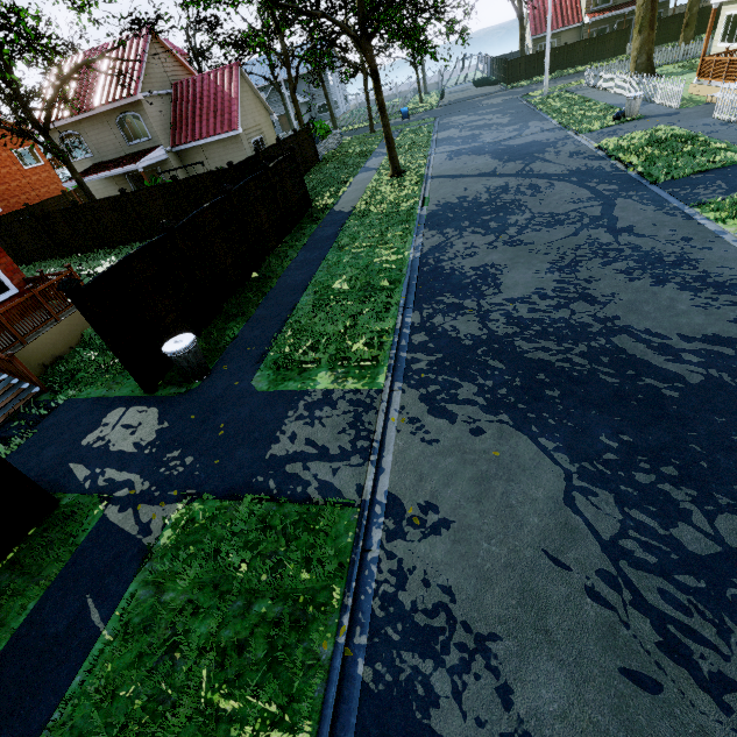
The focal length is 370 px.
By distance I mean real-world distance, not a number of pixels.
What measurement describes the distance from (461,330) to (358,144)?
28.2 meters

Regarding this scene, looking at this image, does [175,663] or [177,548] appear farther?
[177,548]

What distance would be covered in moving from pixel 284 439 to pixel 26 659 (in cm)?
379

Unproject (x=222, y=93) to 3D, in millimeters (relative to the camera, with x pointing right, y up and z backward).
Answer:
(-9570, 18065, -24490)

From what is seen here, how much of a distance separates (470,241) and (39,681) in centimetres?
1169

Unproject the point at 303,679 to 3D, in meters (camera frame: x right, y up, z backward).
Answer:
(-0.63, -3.01, -3.62)

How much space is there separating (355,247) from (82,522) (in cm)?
988

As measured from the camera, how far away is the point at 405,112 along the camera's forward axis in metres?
33.9

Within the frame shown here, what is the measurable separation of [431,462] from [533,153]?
56.2 feet

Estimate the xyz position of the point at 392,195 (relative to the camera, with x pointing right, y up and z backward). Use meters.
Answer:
(1.07, 7.56, -16.24)

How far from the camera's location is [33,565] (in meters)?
5.21

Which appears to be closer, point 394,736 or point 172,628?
point 394,736

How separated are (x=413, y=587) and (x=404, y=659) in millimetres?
641

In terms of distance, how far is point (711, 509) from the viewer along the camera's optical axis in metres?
3.94

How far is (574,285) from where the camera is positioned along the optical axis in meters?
7.76

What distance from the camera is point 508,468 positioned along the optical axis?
4.86 metres

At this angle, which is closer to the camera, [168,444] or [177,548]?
[177,548]

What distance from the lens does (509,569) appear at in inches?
155

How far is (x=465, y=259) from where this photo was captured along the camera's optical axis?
993cm

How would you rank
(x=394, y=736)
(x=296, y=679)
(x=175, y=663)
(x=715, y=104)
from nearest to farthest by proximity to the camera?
(x=394, y=736)
(x=296, y=679)
(x=175, y=663)
(x=715, y=104)

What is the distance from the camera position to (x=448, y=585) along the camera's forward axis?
3.96 m

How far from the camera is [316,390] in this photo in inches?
272

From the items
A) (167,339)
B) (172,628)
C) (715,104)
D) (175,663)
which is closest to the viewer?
(175,663)
